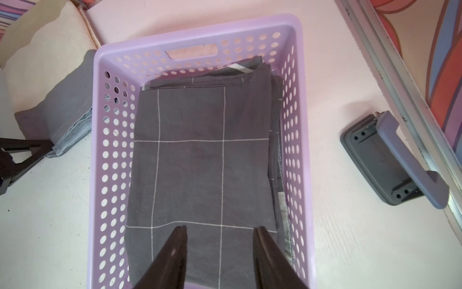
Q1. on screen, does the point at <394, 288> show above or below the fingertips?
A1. Below

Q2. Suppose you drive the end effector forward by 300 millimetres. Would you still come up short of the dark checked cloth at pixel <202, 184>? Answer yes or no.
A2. No

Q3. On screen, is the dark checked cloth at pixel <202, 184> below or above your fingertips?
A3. Above

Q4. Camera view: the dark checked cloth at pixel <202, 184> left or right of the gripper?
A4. left

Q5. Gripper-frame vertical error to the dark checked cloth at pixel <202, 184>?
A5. Down 54 millimetres

